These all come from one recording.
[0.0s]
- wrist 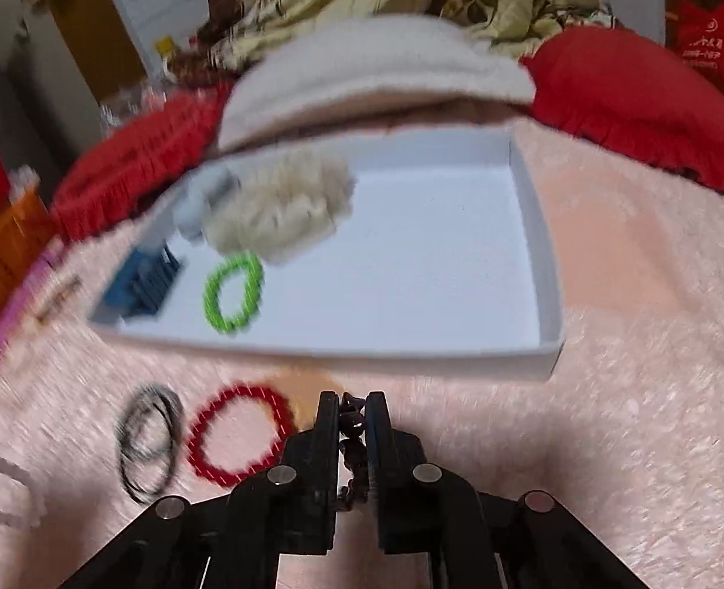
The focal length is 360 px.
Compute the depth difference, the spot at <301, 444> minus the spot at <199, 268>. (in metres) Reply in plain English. Just about -0.202 m.
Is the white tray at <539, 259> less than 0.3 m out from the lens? Yes
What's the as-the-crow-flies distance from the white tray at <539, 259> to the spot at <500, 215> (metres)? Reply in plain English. It comes to 0.062 m.
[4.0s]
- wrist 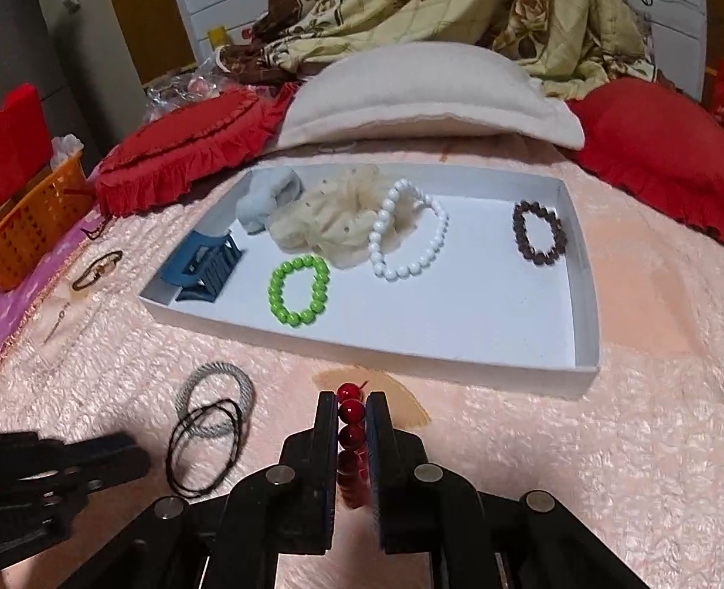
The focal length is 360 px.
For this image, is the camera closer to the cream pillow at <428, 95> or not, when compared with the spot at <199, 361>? No
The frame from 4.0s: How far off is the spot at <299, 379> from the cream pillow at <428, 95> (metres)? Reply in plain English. Around 0.338 m.
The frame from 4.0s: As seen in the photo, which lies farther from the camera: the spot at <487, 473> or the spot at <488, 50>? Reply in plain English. The spot at <488, 50>, it's more distant.
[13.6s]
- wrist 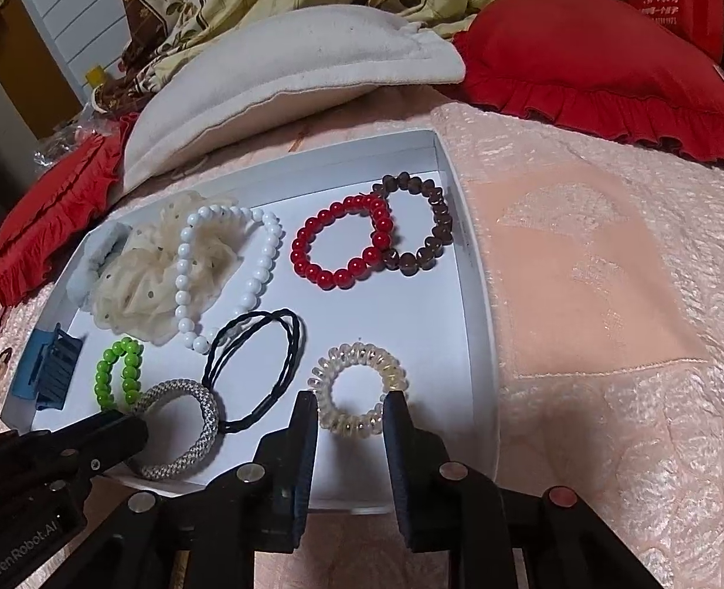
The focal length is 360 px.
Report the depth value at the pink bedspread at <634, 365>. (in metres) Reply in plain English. About 0.121 m from the camera.
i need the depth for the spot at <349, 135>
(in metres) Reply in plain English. Roughly 0.305 m.
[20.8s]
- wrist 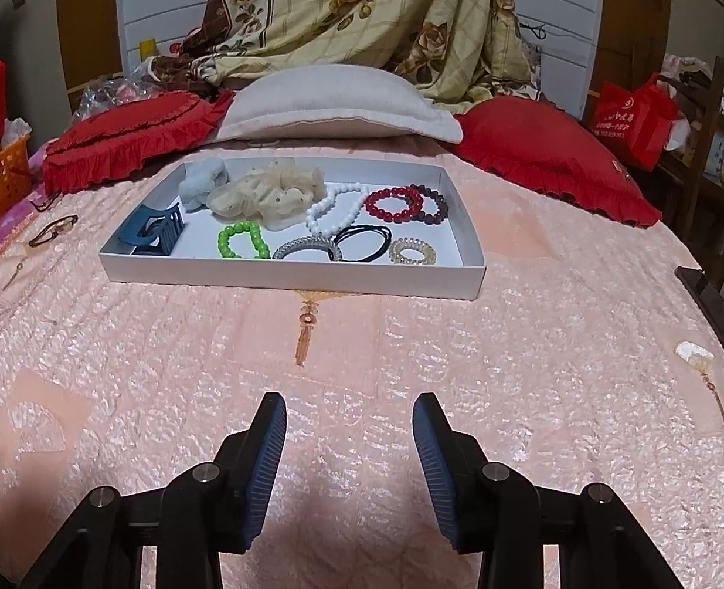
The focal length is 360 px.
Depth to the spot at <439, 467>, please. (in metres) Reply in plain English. Approximately 0.084 m.
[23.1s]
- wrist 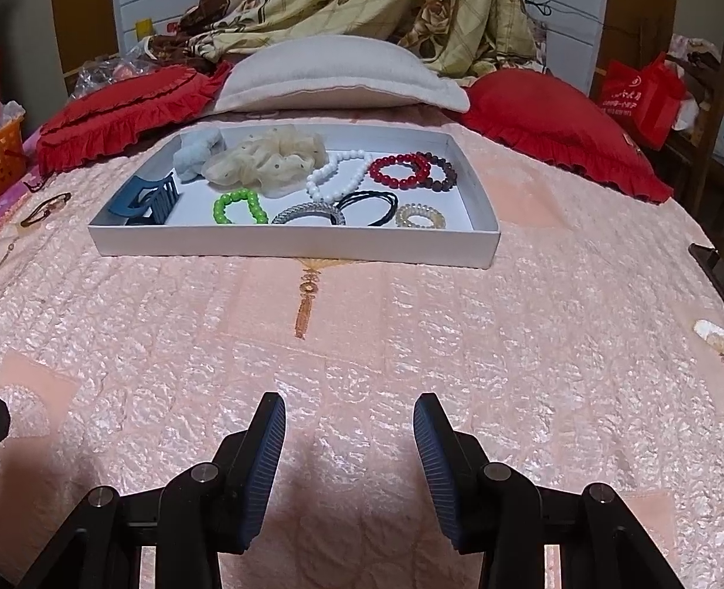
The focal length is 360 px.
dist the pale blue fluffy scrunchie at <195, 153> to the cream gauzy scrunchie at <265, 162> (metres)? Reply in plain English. About 0.084 m, straight-line.
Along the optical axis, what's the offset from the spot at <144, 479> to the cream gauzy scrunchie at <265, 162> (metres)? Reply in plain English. Roughly 0.183 m farther from the camera.
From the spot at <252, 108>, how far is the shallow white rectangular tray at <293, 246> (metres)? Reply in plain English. Close to 0.364 m.
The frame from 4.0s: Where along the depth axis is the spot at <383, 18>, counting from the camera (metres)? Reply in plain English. Depth: 0.734 m.
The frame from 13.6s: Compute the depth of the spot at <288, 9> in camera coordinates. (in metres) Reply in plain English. I'd say 0.541 m.
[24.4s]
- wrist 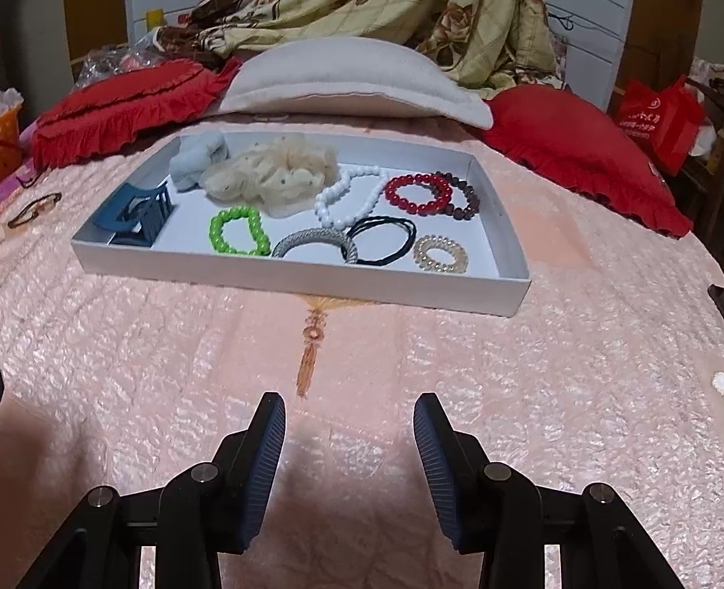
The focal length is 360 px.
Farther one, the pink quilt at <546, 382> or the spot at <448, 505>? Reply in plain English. The pink quilt at <546, 382> sits farther back.
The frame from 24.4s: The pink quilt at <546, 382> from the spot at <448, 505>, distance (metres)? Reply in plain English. roughly 0.157 m
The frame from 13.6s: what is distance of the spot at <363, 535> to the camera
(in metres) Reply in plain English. 0.112 m from the camera.
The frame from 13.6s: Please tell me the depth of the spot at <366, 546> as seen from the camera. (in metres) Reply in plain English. It's 0.109 m away.
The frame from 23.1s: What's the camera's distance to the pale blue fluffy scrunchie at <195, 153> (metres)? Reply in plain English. It's about 0.330 m away.
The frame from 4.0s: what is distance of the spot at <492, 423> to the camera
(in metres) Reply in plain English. I'd estimate 0.183 m.
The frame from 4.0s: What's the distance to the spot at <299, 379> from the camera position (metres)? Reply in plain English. Depth: 0.224 m.
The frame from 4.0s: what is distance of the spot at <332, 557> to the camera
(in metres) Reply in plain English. Roughly 0.145 m from the viewpoint.
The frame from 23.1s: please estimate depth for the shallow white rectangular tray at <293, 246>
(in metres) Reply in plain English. Approximately 0.258 m.
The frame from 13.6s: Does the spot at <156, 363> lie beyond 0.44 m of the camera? No
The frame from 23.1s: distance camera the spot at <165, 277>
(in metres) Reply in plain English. Around 0.244 m.
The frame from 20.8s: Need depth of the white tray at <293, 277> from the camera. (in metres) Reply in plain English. 0.279 m or so.
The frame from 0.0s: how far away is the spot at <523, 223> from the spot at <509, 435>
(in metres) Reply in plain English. They're about 0.151 m apart.
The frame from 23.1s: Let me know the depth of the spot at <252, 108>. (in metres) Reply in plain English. It's 0.490 m away.
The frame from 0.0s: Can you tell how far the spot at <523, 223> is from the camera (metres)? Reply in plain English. Roughly 0.236 m from the viewpoint.
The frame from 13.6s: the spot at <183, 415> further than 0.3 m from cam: No
